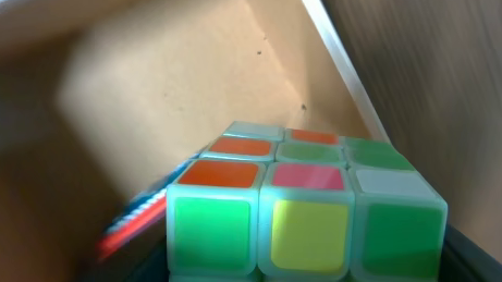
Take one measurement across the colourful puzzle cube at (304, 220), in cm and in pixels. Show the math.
Physical size ≈ 1.8 cm
Edges: (260, 218), (351, 223)
Size in the image = √((351 - 260)² + (223 - 218)²) = 91 px
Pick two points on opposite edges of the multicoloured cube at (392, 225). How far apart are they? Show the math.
Physical size ≈ 1.8 cm
Edges: (354, 225), (444, 225)
Size in the image = 444 - 354 = 90 px
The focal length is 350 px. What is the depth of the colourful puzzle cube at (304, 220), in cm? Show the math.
Depth = focal length × physical size / size in the image = 350 × 1.8 / 91 = 6.9 cm
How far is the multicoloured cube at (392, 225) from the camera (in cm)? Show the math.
Depth = focal length × physical size / size in the image = 350 × 1.8 / 90 = 7.0 cm
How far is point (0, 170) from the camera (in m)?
0.21
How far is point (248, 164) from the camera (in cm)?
8.0
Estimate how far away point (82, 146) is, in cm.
22.0
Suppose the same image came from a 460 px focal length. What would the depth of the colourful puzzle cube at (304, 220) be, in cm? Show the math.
Depth = focal length × physical size / size in the image = 460 × 1.8 / 91 = 9.1 cm
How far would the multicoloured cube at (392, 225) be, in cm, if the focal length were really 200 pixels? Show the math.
Depth = focal length × physical size / size in the image = 200 × 1.8 / 90 = 4.0 cm
